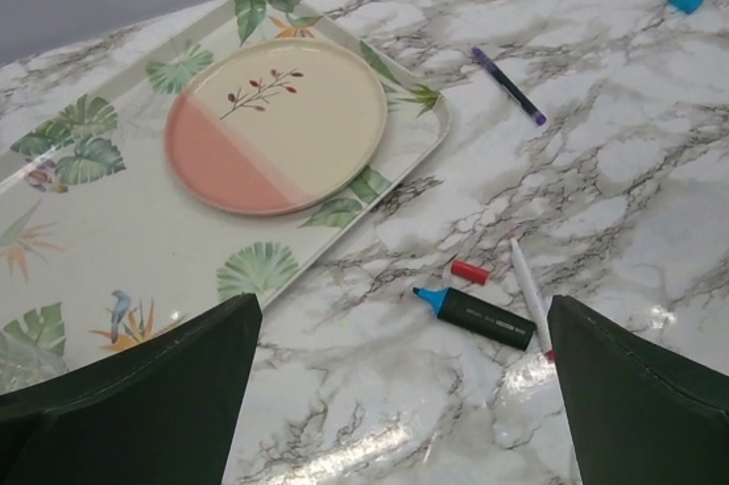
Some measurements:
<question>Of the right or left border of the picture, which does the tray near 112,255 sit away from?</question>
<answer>Right.</answer>
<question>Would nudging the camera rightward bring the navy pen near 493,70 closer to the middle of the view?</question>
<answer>Yes.</answer>
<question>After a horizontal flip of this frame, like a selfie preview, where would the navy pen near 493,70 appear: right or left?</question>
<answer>Left.</answer>
